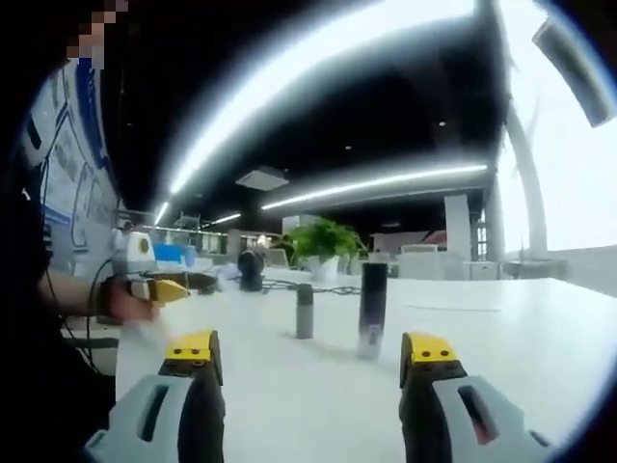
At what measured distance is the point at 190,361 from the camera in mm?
66

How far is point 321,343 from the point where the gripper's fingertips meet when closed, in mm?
173

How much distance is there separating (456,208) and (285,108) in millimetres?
4420

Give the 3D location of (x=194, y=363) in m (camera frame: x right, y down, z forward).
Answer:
(-0.054, 0.055, 0.065)

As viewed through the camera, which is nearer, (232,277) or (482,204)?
(232,277)

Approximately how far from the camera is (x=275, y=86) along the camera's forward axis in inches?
68.27

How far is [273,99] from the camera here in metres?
2.02

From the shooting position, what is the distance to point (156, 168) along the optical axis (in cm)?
307.4

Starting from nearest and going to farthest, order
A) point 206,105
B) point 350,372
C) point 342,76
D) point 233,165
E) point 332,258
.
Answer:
point 350,372 < point 332,258 < point 342,76 < point 206,105 < point 233,165

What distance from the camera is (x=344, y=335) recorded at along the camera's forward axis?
0.30 metres

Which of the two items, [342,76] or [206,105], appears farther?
[206,105]

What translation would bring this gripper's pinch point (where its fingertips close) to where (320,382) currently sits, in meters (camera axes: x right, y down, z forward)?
(-0.009, 0.089, 0.039)

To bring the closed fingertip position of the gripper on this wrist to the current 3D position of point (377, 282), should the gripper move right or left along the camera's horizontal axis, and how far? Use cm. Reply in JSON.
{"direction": "right", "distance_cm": 5.8}

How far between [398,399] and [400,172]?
13.683 feet

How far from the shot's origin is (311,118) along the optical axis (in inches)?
94.08

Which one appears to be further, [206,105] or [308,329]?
[206,105]

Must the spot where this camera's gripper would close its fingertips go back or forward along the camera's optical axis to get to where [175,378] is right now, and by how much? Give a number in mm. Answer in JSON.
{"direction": "back", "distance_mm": 78}

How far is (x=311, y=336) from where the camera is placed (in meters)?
0.29

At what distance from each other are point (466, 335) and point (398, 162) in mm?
3714

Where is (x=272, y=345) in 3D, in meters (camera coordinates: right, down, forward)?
(-0.064, 0.151, 0.252)

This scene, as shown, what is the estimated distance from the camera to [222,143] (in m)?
2.82

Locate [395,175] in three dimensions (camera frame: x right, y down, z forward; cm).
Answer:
(156.2, -126.5, 376.0)

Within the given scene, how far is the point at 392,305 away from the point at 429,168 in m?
3.81

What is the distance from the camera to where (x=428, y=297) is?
0.56 metres

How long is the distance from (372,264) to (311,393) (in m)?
0.16

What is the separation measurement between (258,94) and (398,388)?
2567mm

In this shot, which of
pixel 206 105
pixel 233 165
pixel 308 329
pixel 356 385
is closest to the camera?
pixel 356 385
